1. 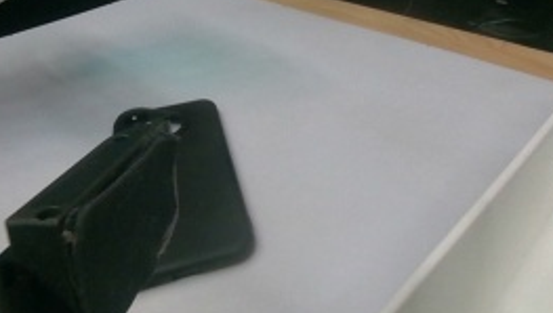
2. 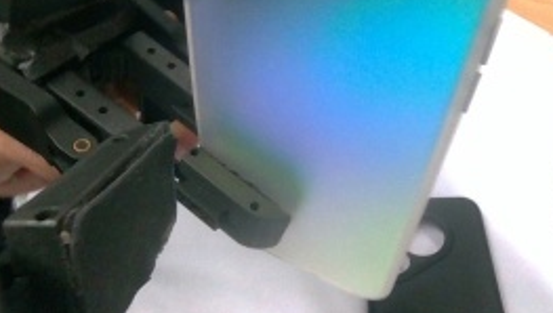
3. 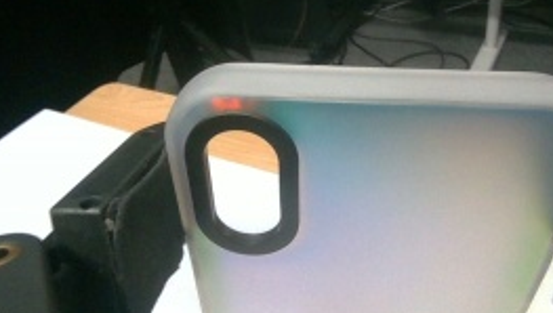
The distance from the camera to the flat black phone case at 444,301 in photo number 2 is 0.264 m.
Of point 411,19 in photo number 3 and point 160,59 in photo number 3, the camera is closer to point 160,59 in photo number 3.
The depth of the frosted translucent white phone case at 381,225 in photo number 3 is 0.078 m.
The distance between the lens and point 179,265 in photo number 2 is 0.329 m.
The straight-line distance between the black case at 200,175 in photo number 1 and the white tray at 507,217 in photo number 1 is 0.188 m.
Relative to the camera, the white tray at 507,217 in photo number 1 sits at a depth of 0.160 m.
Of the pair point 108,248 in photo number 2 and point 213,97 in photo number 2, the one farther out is point 213,97 in photo number 2.
